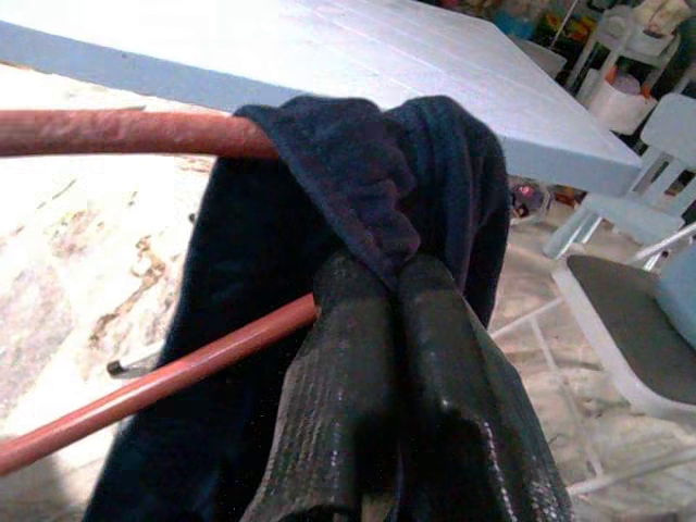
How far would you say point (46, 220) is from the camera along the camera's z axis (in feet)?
3.888

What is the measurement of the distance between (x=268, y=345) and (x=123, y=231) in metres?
1.272

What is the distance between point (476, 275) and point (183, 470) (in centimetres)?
9.2

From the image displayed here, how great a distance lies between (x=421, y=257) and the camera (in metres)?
0.087

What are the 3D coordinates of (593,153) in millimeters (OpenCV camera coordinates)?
(271, -112, 485)

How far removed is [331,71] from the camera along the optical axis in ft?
1.609

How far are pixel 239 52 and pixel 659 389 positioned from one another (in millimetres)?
778

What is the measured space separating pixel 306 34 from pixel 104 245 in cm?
86.6

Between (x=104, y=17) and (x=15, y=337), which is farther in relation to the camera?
(x=15, y=337)

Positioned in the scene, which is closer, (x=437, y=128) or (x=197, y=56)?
(x=437, y=128)

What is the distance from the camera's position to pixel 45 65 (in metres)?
0.412

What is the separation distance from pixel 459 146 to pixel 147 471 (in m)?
0.111

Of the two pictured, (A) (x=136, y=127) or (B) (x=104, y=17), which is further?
(B) (x=104, y=17)

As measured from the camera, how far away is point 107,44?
0.406m

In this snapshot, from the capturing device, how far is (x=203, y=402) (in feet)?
0.358

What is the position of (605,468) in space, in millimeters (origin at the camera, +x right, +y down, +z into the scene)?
(595, 490, 1017)

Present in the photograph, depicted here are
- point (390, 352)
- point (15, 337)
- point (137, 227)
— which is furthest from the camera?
point (137, 227)

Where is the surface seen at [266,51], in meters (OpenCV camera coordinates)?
(-0.089, -0.227, 0.492)

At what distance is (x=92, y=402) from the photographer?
4.04 inches

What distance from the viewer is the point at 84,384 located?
886mm

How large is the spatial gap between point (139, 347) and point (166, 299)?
148 millimetres

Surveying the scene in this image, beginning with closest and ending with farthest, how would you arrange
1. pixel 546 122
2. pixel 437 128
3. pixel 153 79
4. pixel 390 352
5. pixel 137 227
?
pixel 390 352
pixel 437 128
pixel 153 79
pixel 546 122
pixel 137 227

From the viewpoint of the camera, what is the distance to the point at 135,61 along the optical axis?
0.412 metres
